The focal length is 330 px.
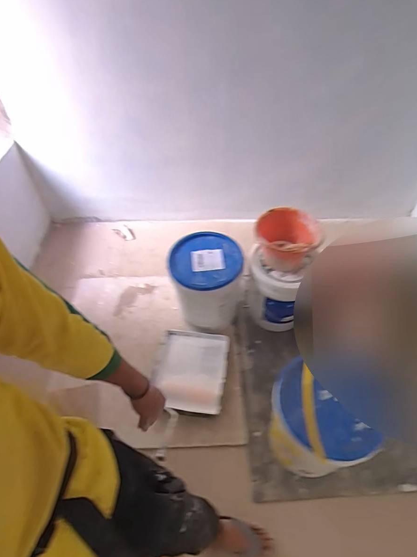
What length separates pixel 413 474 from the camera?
117.4cm

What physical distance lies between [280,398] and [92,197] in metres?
1.66

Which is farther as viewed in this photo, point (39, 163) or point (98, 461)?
point (39, 163)

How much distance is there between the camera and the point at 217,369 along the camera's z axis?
1.40m

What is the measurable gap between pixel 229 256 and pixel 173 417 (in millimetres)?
655

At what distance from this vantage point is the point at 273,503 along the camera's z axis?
3.692ft

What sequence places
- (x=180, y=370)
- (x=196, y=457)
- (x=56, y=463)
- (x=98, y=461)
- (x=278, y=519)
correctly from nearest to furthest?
(x=56, y=463)
(x=98, y=461)
(x=278, y=519)
(x=196, y=457)
(x=180, y=370)

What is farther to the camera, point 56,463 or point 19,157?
point 19,157

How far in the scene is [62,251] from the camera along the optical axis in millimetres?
1970

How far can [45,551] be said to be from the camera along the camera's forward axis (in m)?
0.35

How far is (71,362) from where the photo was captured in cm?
44.6

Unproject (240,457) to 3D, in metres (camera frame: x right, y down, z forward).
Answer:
(0.118, 0.661, 1.222)

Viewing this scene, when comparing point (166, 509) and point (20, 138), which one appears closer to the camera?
point (166, 509)

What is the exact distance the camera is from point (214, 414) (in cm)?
123.8

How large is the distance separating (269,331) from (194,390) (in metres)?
0.47

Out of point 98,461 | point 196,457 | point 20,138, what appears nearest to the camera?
point 98,461

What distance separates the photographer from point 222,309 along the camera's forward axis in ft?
4.61

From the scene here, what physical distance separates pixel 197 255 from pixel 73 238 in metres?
1.09

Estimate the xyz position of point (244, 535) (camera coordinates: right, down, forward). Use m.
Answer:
(0.115, 0.811, 1.044)

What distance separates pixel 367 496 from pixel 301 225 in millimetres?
1007

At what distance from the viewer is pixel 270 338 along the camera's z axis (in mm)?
1539

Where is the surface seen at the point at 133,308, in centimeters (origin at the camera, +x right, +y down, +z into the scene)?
(-38.4, 15.6, 168.8)

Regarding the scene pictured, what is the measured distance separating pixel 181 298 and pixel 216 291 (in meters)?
0.19
